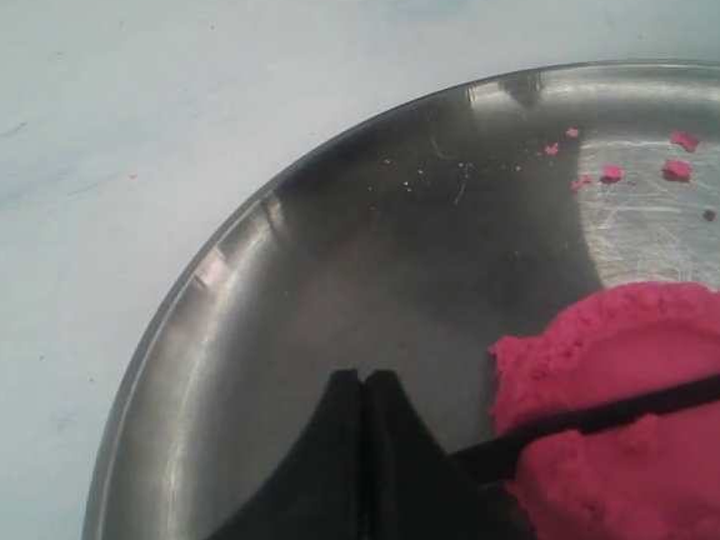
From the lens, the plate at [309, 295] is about 18 centimetres away.
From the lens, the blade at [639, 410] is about 13 centimetres away.
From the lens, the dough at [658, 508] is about 12 centimetres away.
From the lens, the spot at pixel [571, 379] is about 14 centimetres away.
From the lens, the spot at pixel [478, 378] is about 15 centimetres away.
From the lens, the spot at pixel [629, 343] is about 14 centimetres away.
